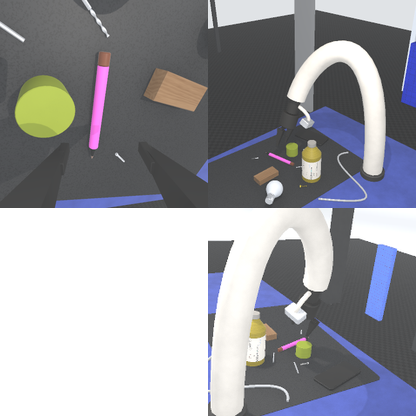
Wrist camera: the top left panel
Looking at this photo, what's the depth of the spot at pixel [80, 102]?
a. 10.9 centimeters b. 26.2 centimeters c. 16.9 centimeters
c
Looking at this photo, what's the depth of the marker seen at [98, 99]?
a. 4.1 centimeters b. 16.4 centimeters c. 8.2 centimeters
b
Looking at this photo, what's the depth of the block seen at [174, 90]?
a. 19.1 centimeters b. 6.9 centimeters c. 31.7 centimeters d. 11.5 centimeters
a
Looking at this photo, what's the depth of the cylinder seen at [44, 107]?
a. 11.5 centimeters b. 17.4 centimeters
a
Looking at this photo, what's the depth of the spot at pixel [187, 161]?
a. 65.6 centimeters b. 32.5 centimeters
b
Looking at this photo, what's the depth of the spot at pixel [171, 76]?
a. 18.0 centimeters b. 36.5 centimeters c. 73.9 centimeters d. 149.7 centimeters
a
